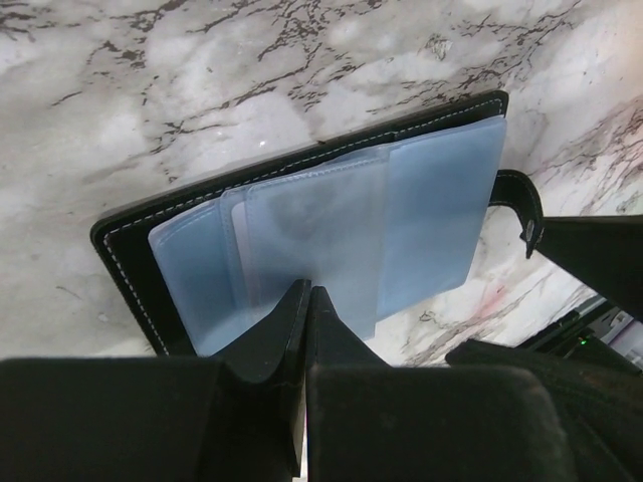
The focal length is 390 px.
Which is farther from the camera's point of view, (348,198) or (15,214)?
(348,198)

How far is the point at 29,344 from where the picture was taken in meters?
0.118

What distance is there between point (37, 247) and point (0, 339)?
0.108 feet

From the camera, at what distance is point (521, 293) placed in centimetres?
29.5

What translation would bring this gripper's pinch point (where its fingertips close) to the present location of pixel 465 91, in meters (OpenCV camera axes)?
(0.061, -0.079, 0.003)

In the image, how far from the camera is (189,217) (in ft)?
0.376

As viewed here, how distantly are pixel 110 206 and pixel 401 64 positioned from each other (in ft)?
0.331

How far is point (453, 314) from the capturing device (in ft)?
0.835

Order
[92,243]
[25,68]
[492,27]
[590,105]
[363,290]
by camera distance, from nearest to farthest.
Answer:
1. [25,68]
2. [92,243]
3. [492,27]
4. [363,290]
5. [590,105]

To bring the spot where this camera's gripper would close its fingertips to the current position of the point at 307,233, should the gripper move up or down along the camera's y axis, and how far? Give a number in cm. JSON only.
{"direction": "up", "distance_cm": 2.3}

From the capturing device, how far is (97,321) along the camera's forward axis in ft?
0.412

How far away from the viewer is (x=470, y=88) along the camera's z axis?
6.01 inches

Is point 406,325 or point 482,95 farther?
point 406,325

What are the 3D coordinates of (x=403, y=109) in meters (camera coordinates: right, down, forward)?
(0.029, -0.049, 0.141)

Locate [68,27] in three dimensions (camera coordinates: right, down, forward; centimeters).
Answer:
(-5.5, -4.7, 8.3)

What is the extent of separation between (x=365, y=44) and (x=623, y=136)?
20.9 centimetres

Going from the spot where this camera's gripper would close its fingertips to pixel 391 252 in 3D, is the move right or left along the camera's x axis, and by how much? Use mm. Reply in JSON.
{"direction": "right", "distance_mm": 35}

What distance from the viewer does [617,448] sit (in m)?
0.100

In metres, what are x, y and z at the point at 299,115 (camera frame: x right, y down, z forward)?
(-0.008, -0.040, 0.122)

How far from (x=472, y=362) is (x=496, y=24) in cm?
12.0

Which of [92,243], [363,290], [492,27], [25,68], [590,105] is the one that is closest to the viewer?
[25,68]

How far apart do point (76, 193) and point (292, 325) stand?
0.066 meters

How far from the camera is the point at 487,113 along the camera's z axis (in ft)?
0.528

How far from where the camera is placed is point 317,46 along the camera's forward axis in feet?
0.371

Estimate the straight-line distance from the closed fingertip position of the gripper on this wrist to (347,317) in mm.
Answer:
35

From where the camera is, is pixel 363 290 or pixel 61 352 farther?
pixel 363 290

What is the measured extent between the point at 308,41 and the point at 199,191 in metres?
0.053
